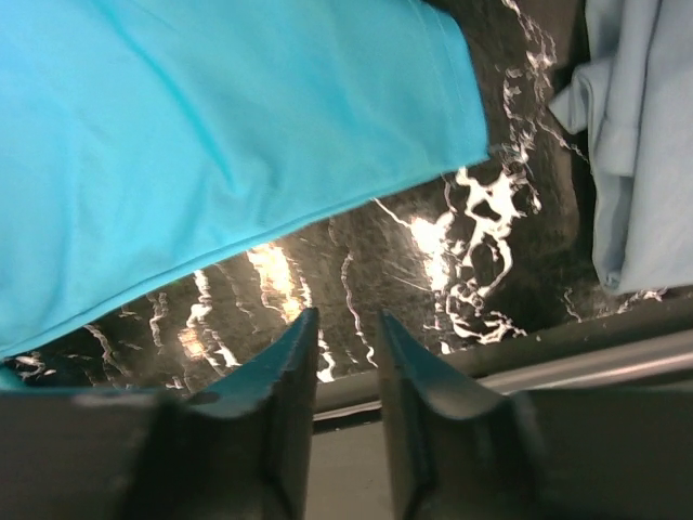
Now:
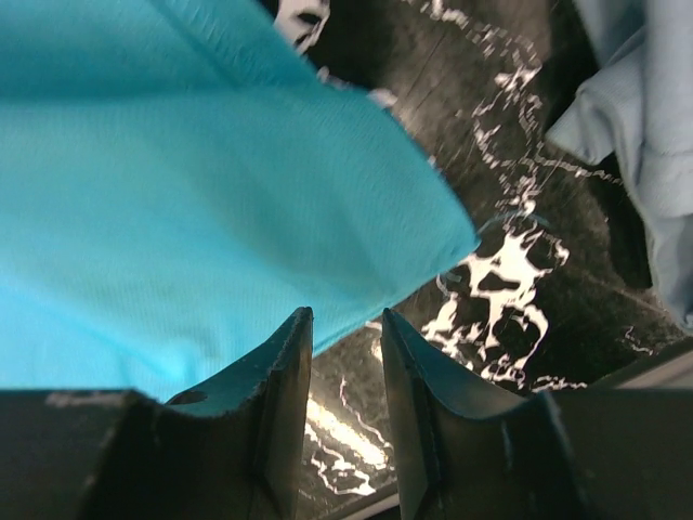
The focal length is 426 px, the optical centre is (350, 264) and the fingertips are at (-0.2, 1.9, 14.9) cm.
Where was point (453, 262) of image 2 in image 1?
[465, 162]
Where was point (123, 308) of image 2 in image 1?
[234, 117]
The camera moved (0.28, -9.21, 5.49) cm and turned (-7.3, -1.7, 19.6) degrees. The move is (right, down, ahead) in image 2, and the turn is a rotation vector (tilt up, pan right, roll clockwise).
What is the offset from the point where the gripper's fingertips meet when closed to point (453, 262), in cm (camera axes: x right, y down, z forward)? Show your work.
Match in image 1: (465, 162)
Lens distortion: small
Without the rotation = (465, 162) rotated by (7.3, 1.7, -19.6) degrees = (431, 65)
Shift in y = 65 − 262 = -197 px
Pixels from centre = 65 − 264 = -199 px
Depth = (focal length × move down − pixels from centre × move ahead) ÷ shift = (426 × (-9.21) − (-199) × 5.49) ÷ (-197) = (-3923.46 − (-1092.51)) ÷ (-197) = -2830.95 ÷ (-197) = 14.4 cm
Right of the camera = (x − centre x) × depth ÷ focal length = (453 − 350) × 14.4 ÷ 426 = 3.5 cm
Down from the camera = (y − centre y) × depth ÷ focal length = (262 − 264) × 14.4 ÷ 426 = -0.1 cm
From the fingertips = (right, down, depth) − fingertips = (3.5, -0.1, 14.4) − (-0.2, 1.9, 14.9) = (3.7, -2.0, -0.5) cm
Between the fingers? maybe
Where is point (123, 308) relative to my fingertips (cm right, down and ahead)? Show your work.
Match in image 1: (234, 117)
Lens distortion: small
Without the rotation = (234, 117) rotated by (7.3, 1.7, -19.6) degrees = (189, 104)
Shift in y = 104 − 308 = -204 px
Pixels from centre = 104 − 264 = -160 px
Depth = (focal length × move down − pixels from centre × move ahead) ÷ shift = (426 × (-9.21) − (-160) × 5.49) ÷ (-204) = (-3923.46 − (-878.4)) ÷ (-204) = -3045.06 ÷ (-204) = 14.9 cm
Right of the camera = (x − centre x) × depth ÷ focal length = (123 − 350) × 14.9 ÷ 426 = -7.9 cm
Down from the camera = (y − centre y) × depth ÷ focal length = (308 − 264) × 14.9 ÷ 426 = 1.5 cm
From the fingertips = (right, down, depth) − fingertips = (-7.9, 1.5, 14.9) − (-0.2, 1.9, 14.9) = (-7.7, -0.4, 0.0) cm
Between the fingers? no
